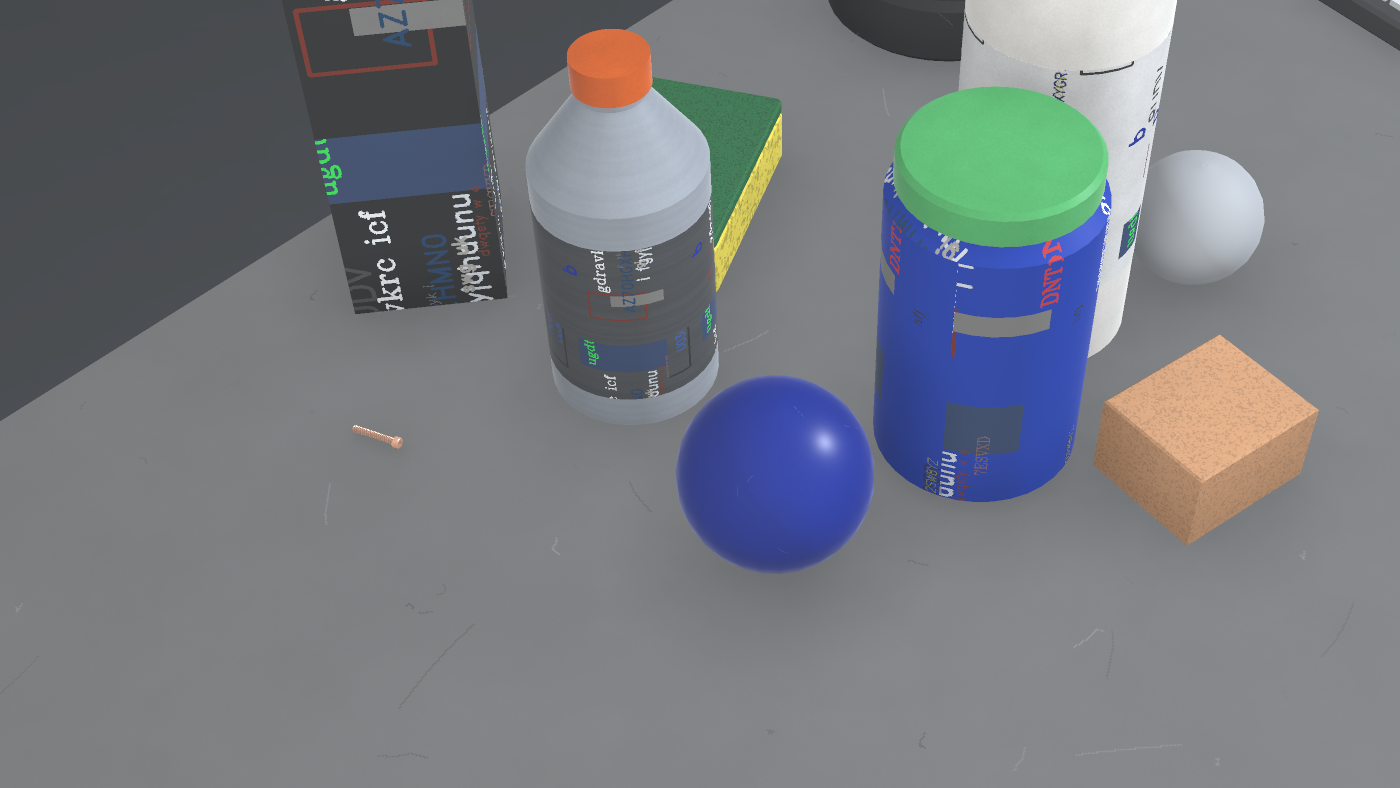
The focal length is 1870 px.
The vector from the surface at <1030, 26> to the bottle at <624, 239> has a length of 6.4 in.
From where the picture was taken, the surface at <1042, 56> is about 26.1 in away.
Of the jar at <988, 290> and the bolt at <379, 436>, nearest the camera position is the jar.
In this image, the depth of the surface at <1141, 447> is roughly 27.5 in.
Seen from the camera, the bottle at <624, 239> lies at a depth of 27.0 in.
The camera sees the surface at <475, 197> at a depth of 30.3 in.
